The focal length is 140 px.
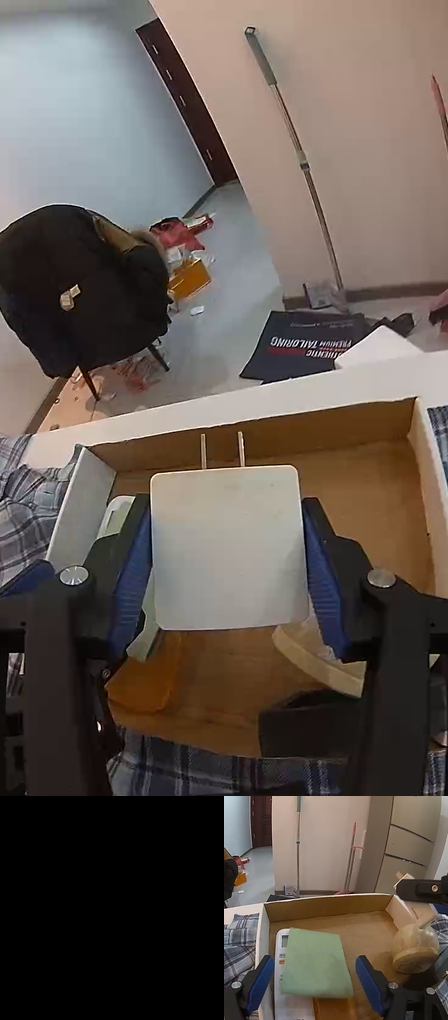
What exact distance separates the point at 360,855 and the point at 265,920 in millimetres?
1447

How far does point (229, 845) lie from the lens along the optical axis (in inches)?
79.53

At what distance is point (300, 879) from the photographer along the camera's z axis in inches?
58.34

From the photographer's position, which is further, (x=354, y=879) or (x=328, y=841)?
(x=354, y=879)

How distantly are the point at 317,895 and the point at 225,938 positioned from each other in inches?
58.51

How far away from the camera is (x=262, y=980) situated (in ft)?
0.241

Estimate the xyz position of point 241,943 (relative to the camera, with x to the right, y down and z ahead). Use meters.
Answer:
(-0.138, 0.051, 0.164)

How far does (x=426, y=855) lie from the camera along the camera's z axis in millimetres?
996

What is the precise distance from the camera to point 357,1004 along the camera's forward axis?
131 mm

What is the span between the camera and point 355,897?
233mm

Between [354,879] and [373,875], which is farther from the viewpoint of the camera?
[354,879]

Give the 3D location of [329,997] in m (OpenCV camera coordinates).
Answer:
(-0.003, 0.085, 0.112)

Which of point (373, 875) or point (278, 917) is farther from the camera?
point (373, 875)

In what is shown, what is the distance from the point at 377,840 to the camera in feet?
3.526

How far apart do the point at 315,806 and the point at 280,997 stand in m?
1.422

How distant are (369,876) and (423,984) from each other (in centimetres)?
121.6

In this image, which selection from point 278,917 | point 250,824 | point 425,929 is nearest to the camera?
point 425,929

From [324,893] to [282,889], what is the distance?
0.504 metres

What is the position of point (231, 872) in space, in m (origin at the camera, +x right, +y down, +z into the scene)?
(-0.848, -0.324, 0.891)

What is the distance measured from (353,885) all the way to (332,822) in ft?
2.507

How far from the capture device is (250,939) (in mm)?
174

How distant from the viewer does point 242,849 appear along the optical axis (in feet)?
8.761

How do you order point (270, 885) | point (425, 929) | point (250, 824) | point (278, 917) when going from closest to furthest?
point (425, 929) → point (278, 917) → point (270, 885) → point (250, 824)
